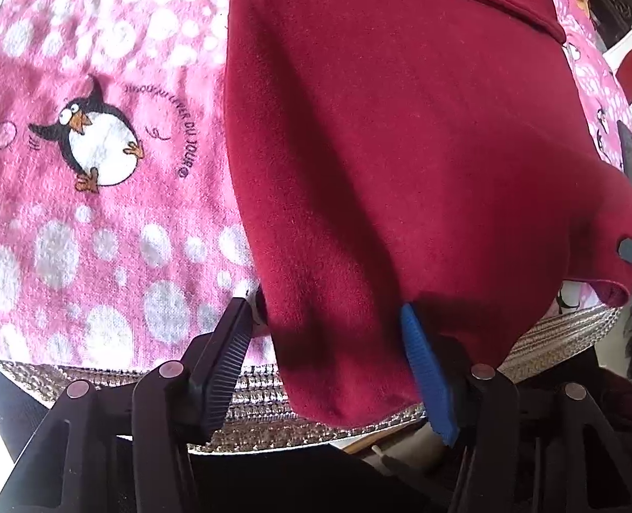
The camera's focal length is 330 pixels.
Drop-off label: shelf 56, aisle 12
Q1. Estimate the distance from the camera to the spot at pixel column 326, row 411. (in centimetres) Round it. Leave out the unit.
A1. 12

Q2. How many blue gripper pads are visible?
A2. One

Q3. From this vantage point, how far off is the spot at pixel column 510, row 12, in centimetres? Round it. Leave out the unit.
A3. 22

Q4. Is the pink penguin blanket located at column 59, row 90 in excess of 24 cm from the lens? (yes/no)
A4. No

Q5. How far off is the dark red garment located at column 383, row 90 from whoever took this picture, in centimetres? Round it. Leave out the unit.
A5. 16

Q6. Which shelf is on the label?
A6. Shelf 56

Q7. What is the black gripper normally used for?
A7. Grasping and holding objects

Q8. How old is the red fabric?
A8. Can't tell from the photo

